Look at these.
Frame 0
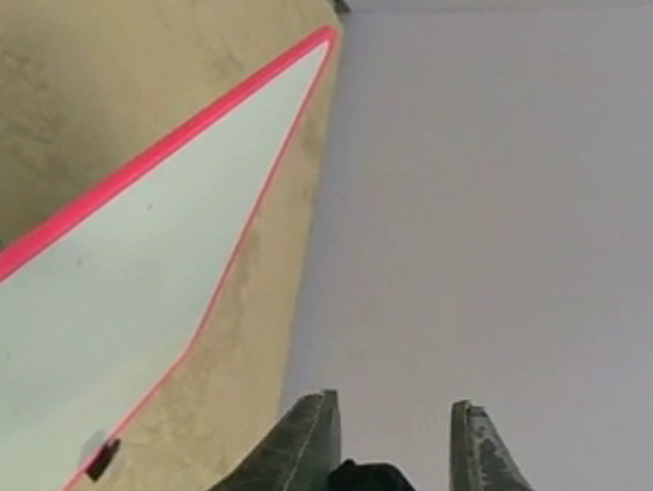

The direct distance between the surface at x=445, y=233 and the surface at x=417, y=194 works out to five centimetres.
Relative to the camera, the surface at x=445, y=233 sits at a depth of ninety-three centimetres.
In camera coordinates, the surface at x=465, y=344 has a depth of eighty-nine centimetres.
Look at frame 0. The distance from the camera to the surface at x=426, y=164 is ninety-seven centimetres.
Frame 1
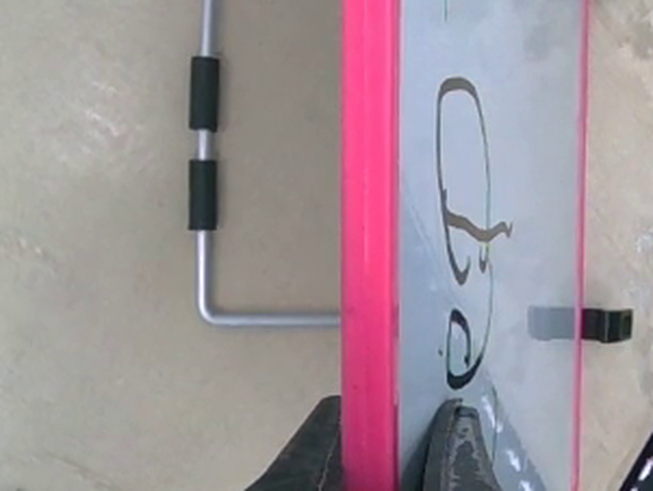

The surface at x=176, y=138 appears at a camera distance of thirty-five centimetres.
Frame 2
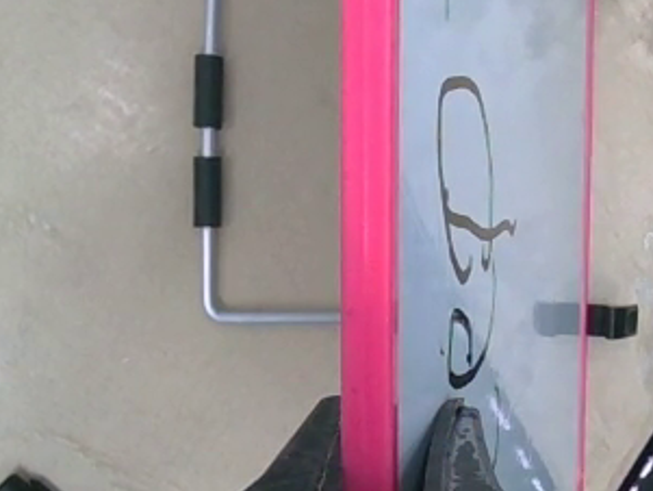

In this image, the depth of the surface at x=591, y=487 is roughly thirty-nine centimetres.
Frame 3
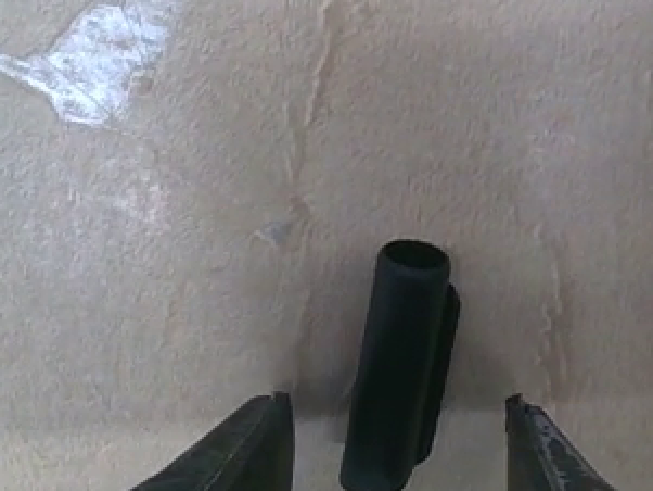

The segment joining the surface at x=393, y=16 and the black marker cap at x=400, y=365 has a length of five centimetres.
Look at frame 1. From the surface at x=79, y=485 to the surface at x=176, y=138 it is thirteen centimetres.
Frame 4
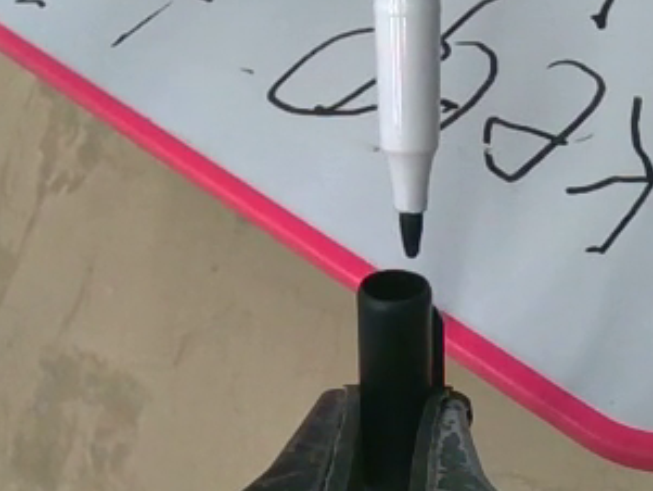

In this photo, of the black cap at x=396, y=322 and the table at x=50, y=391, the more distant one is the table.
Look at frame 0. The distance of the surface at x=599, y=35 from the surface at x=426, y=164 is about twenty-two centimetres.
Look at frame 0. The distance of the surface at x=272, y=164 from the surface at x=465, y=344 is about thirty-eight centimetres.
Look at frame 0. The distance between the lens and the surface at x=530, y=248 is ninety centimetres.
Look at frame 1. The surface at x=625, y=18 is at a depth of thirty-nine centimetres.
